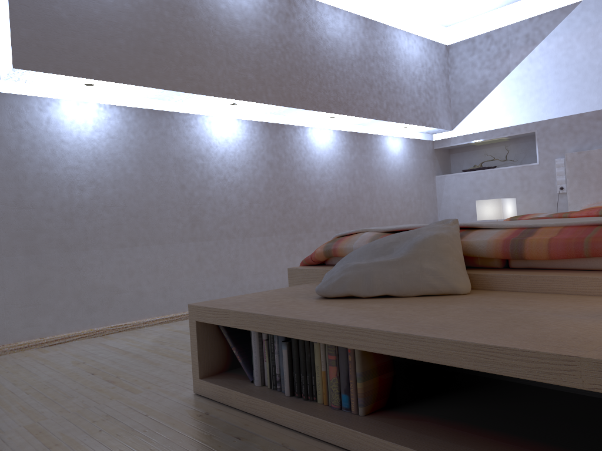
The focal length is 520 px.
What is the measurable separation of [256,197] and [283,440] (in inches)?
97.9

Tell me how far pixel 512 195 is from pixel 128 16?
137 inches

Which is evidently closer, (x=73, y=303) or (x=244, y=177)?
(x=73, y=303)

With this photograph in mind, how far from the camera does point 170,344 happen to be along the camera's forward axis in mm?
2572

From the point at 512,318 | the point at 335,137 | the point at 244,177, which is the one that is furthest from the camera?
the point at 335,137

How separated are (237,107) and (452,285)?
2372 millimetres

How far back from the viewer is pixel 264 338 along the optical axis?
5.30 feet

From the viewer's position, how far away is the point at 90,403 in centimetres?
174

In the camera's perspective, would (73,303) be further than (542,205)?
No

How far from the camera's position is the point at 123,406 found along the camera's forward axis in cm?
169

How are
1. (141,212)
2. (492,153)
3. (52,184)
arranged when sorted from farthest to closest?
(492,153) → (141,212) → (52,184)

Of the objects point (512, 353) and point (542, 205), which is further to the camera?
point (542, 205)

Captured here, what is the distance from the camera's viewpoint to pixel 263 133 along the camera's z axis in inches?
148

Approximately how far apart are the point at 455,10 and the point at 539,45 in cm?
79

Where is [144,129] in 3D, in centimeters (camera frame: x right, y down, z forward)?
(-94, -58, 314)

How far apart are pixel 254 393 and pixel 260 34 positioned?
2636 millimetres

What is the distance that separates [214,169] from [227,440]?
7.67 ft

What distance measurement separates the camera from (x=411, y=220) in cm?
494

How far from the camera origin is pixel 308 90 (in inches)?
149

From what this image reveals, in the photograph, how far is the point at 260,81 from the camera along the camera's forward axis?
3.48 m

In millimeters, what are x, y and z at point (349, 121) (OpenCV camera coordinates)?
(401, -857, 4307)

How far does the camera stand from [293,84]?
3.68 m

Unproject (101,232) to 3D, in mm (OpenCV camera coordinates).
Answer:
(-1124, 38, 2937)
